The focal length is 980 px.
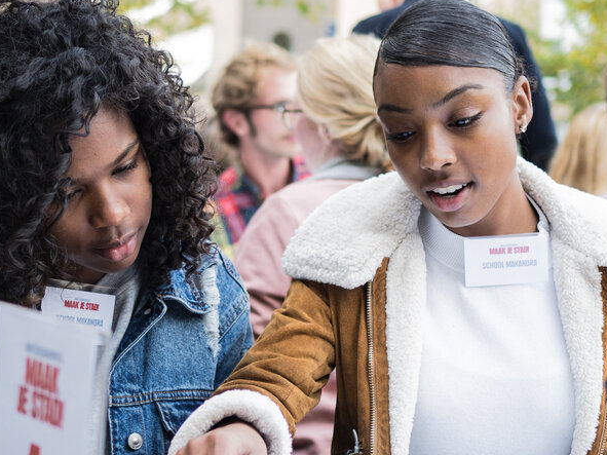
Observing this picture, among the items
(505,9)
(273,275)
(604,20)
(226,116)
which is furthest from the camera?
(505,9)

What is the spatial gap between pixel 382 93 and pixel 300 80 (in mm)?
1456

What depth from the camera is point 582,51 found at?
53.3 feet

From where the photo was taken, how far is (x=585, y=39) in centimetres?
1703

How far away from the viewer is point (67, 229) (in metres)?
1.65

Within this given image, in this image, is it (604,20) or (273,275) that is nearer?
(273,275)

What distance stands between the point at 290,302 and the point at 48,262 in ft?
1.41

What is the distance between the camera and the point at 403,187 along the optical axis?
1905 mm

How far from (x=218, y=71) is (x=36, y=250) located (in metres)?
3.21

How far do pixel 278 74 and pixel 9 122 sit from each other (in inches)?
117

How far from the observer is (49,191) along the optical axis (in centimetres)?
158

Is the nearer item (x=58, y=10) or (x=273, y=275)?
(x=58, y=10)

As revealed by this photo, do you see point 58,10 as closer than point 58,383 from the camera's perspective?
No

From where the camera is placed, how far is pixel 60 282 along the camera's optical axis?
5.42ft

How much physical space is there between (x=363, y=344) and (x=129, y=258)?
1.45 ft

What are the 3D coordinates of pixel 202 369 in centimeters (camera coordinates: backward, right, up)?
(-181, -19, -26)

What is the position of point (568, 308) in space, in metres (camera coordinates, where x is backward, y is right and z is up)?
(-1.73, 0.47, -0.14)

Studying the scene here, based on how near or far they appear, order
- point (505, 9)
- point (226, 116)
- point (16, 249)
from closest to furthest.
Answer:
point (16, 249)
point (226, 116)
point (505, 9)

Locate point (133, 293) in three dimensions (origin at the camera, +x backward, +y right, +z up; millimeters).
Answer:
(-1793, -315, -121)

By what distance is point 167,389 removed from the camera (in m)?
1.74

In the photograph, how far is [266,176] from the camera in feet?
15.7

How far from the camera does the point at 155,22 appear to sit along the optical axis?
26.7 feet

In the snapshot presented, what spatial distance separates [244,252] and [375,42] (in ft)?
2.60
